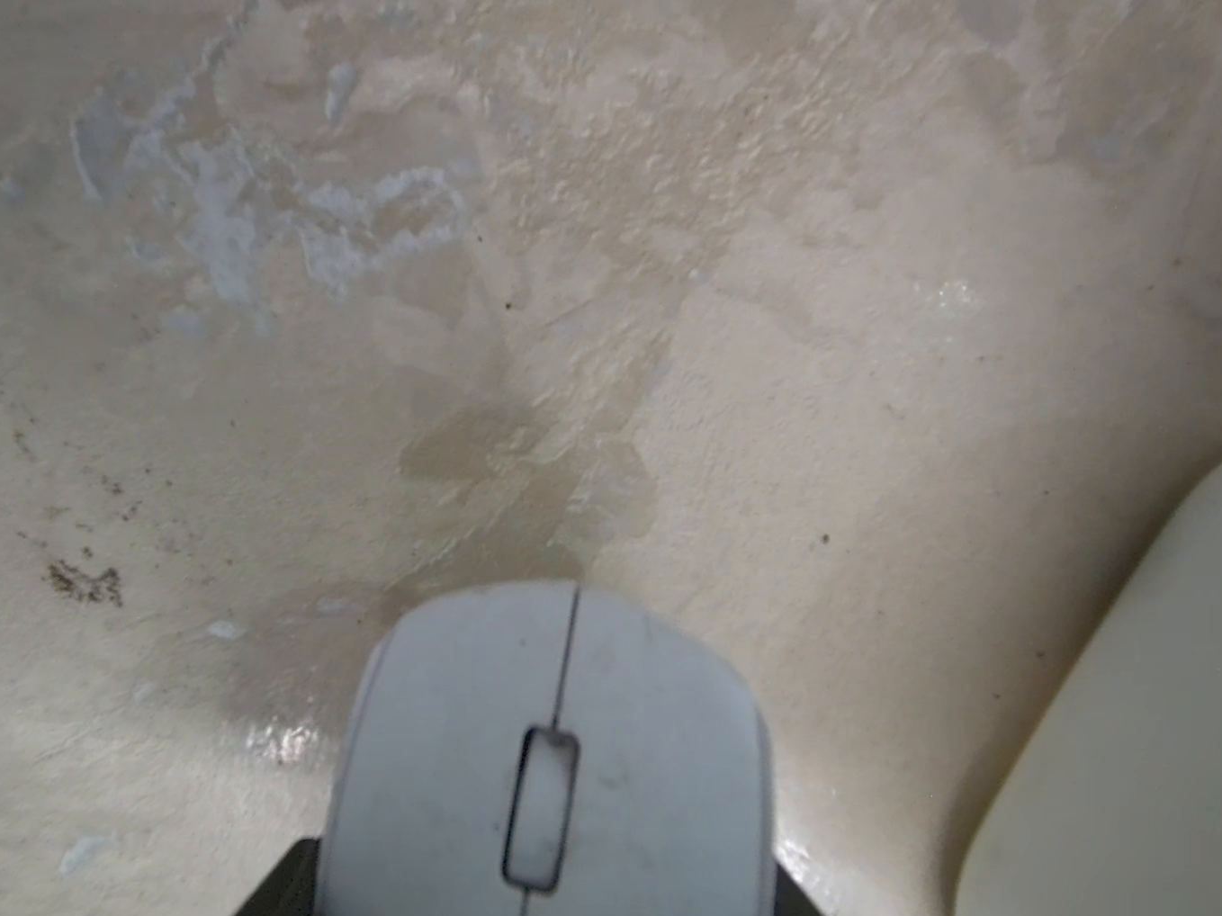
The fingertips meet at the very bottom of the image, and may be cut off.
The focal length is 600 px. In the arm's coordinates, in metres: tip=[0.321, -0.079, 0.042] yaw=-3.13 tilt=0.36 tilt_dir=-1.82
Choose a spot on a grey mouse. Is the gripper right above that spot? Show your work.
Grey mouse: at (543, 912)
Spot straight below the gripper: (532, 865)
Error right in the image ~ -0.001 m
Error up in the image ~ 0.013 m (measured in the arm's xy plane; from this camera angle, the point appears below the landing spot)
Image right, in the arm's axes = (cos(yaw), sin(yaw)) = (cos(-3.13), sin(-3.13)) = (-1.000, -0.012)
Image up, in the arm's axes = (-sin(yaw), cos(yaw)) = (0.012, -1.000)
Move = error right * image right + error up * image up = -0.001 * (-1.000, -0.012) + 0.013 * (0.012, -1.000) = (0.001, -0.013) m
Goal = tip + move = (0.321, -0.079) + (0.001, -0.013) = (0.322, -0.092) m
Length of the move = sqrt(0.001**2 + (-0.013)**2) = 0.013 m
Lined up (within 0.02 m)? 0.013 < 0.02, so yes
